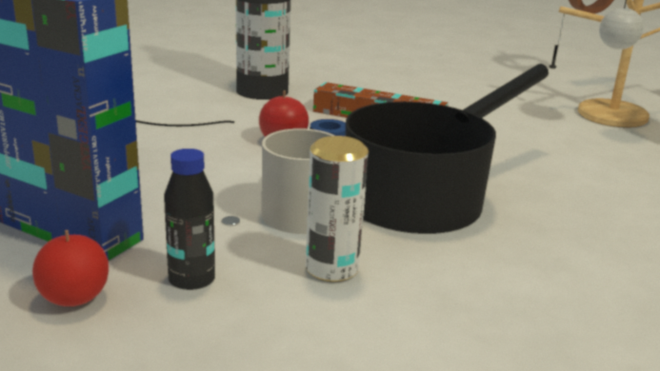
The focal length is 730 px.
The camera sees the pot at [430, 179] at a depth of 77.2 cm.
The distance from the camera to pixel [271, 220] is 79.4 cm.
Seen from the camera, the ball at [621, 29] lies at a depth of 100.7 cm.
A string stretched from pixel [141, 147] to the pot at [430, 179] would measure 42.0 cm.
